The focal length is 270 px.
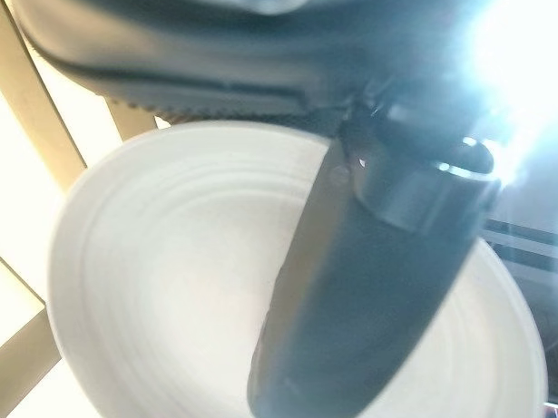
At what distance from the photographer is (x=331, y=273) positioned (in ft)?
0.21

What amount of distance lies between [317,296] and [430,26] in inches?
2.49

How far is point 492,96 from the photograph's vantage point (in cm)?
6.3

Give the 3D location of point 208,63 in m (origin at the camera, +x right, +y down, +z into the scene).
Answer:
(-0.015, -0.031, 0.060)

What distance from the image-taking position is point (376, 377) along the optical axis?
73 mm

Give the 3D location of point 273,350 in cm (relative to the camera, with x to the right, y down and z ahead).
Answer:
(-0.1, 4.0, 7.5)

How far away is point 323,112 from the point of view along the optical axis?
2.62 inches

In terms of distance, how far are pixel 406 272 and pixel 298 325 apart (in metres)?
0.03

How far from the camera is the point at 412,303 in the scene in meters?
0.06

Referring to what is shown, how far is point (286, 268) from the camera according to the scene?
72mm

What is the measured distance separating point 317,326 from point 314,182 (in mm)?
37

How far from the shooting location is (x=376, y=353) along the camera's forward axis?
0.07 m

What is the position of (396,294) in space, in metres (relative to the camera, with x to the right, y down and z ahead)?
(0.028, 0.020, 0.063)

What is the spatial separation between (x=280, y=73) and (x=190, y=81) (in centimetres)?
2.1

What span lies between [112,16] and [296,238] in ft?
0.20

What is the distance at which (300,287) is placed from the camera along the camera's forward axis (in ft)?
0.22

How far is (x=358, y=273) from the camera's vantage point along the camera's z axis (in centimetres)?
6.3

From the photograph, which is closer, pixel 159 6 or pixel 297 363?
pixel 159 6

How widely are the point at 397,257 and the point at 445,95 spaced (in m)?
0.04

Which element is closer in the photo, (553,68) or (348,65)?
(348,65)

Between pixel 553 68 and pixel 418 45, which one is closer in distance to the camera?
pixel 418 45
